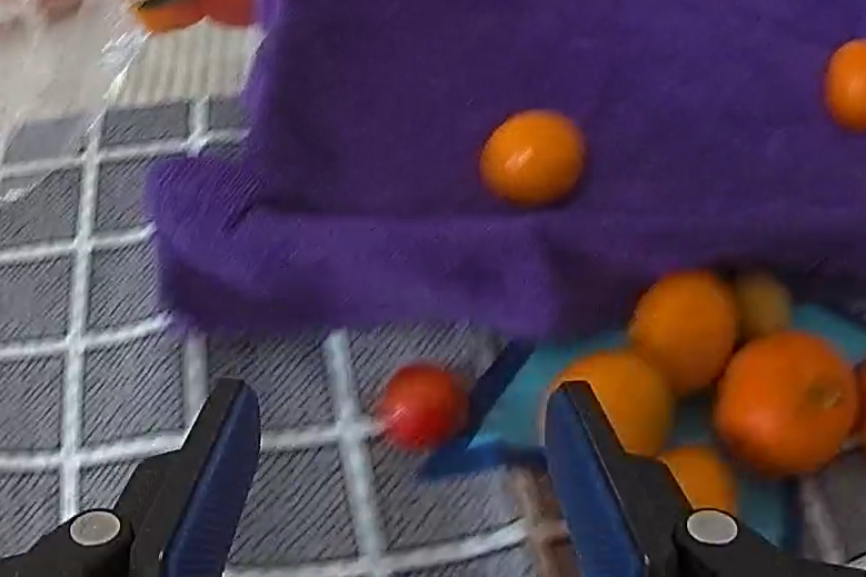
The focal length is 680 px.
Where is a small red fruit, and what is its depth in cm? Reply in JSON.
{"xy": [422, 404], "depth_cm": 16.8}
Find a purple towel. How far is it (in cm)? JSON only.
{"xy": [581, 73], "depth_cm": 27.4}
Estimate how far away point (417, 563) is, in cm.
15.7
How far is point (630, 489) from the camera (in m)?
0.082
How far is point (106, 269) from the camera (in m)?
0.215
